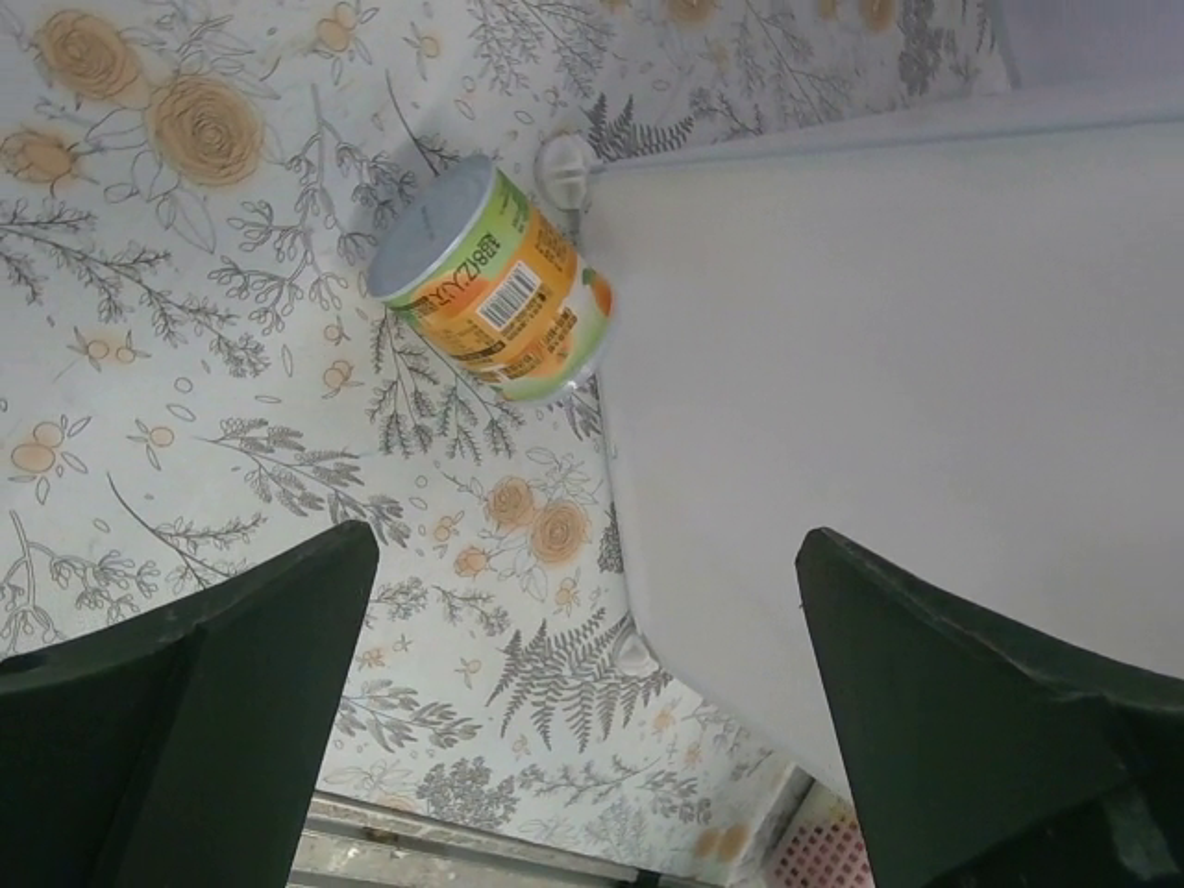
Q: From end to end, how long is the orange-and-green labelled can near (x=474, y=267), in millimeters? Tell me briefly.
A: It comes to about 104 millimeters.
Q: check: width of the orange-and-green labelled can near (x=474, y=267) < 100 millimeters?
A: Yes.
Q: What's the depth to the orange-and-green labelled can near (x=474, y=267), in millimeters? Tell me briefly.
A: The orange-and-green labelled can near (x=474, y=267) sits about 274 millimeters away.
